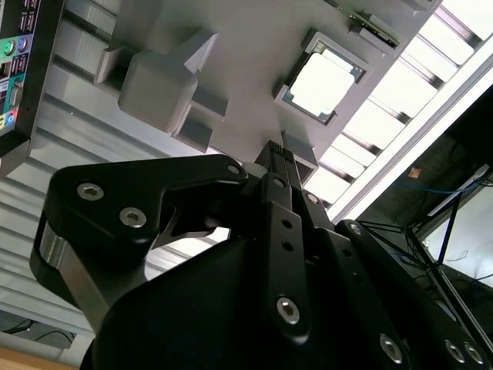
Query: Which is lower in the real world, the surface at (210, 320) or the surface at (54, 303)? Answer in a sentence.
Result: The surface at (54, 303) is lower.
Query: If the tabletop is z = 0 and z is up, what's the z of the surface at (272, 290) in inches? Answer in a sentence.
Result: It's 9.1 in up.
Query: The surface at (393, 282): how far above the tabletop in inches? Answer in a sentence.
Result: It's 8.3 in up.
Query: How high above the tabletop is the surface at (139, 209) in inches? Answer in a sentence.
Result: It's 8.4 in up.
